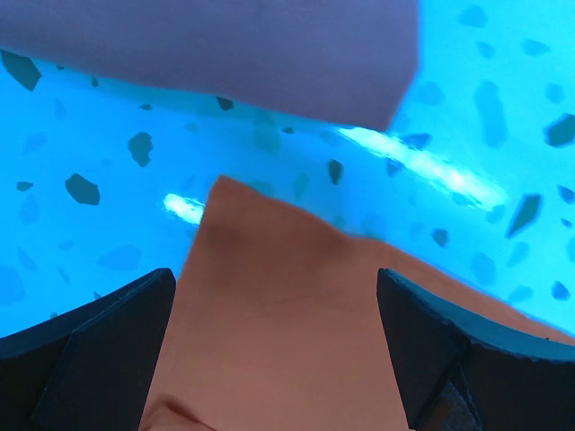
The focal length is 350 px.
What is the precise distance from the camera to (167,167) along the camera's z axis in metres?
0.177

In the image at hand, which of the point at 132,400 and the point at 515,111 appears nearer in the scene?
the point at 132,400

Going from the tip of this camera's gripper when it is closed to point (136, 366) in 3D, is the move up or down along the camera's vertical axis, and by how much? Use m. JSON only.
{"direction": "down", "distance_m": 0.023}

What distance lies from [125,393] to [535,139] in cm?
20.7

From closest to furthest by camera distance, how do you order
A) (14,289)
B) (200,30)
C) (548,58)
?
(200,30)
(548,58)
(14,289)

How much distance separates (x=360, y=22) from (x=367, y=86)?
0.063 feet

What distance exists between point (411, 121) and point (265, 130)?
0.072 metres

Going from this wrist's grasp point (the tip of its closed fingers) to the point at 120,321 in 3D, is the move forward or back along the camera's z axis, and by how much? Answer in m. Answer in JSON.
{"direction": "back", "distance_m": 0.047}

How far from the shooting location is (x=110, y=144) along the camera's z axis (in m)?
0.174

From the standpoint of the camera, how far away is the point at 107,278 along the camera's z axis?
0.632 feet

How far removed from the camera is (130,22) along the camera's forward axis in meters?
0.090

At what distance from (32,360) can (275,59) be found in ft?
0.302

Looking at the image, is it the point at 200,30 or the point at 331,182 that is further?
the point at 331,182

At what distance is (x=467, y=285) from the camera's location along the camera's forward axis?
19.4cm

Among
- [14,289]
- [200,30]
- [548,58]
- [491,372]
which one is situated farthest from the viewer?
[14,289]

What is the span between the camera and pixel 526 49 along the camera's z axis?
0.163 m

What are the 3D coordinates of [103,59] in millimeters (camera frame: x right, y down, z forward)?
(-54, -45, 98)

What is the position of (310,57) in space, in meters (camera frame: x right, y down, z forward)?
(0.005, -0.047, 0.101)

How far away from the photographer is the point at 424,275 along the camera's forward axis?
0.192 m

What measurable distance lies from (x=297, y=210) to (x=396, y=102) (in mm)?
80

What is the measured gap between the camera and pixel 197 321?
0.655 ft

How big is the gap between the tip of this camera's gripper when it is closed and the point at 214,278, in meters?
0.058

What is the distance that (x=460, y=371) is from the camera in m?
0.077

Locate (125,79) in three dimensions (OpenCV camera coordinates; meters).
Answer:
(-0.052, -0.043, 0.106)

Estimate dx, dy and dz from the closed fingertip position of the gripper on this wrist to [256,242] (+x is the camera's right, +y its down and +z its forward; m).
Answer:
(-0.011, -0.011, 0.039)

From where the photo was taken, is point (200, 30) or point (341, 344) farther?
point (341, 344)

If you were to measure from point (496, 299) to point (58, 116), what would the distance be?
0.823 ft
